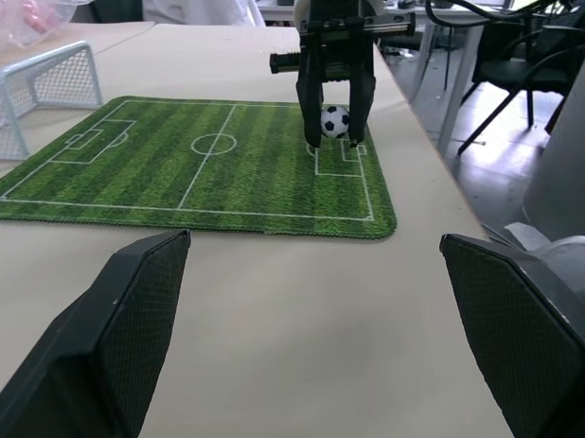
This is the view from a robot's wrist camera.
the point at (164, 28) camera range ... 650 mm
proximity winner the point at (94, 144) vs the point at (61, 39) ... The point at (94, 144)
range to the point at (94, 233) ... 185 mm
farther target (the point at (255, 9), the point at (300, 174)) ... The point at (255, 9)
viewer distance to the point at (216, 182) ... 225 mm
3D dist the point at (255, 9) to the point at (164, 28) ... 759 mm
